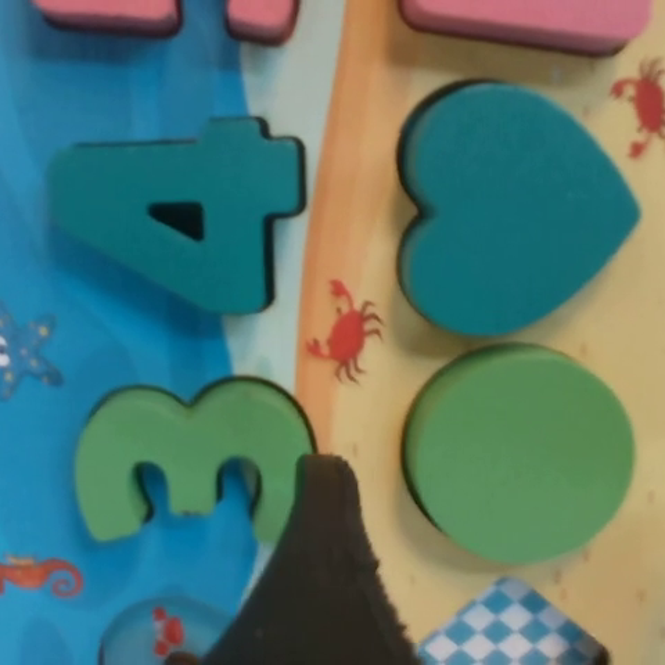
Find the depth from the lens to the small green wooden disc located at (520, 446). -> About 5.1 in.
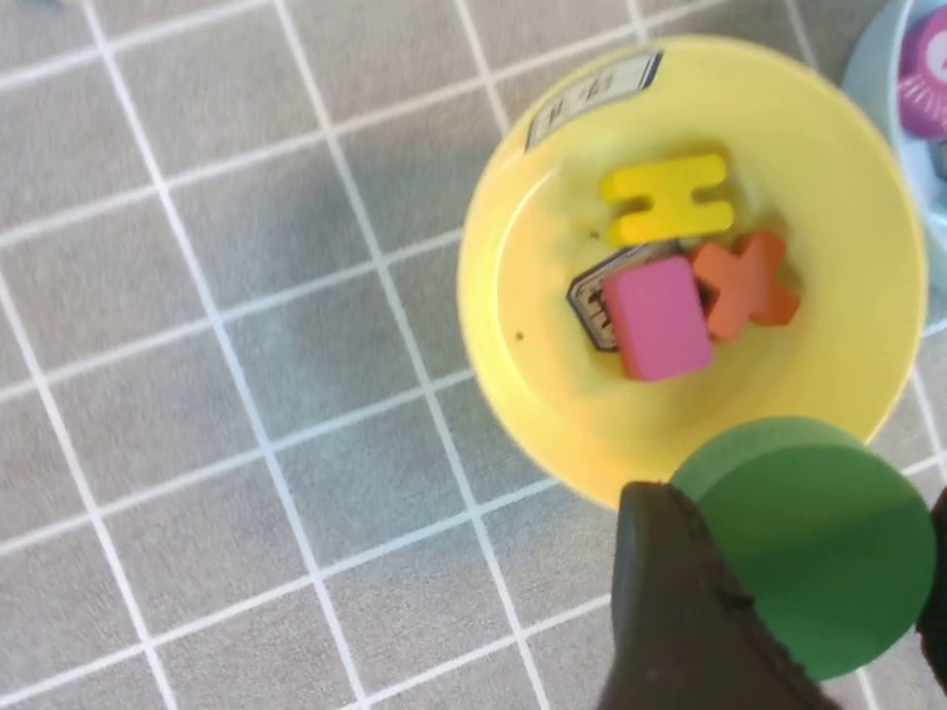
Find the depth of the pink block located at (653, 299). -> About 9.9 in.
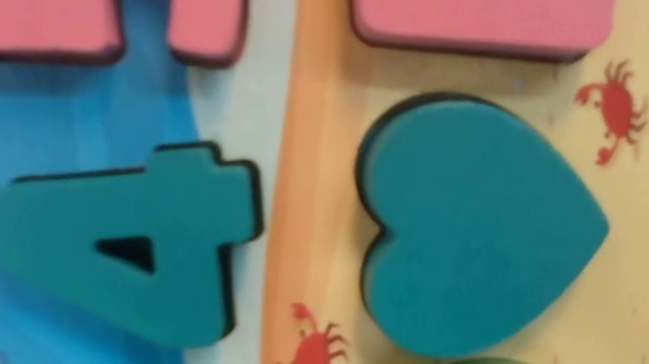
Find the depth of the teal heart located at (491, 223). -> About 4.5 in.
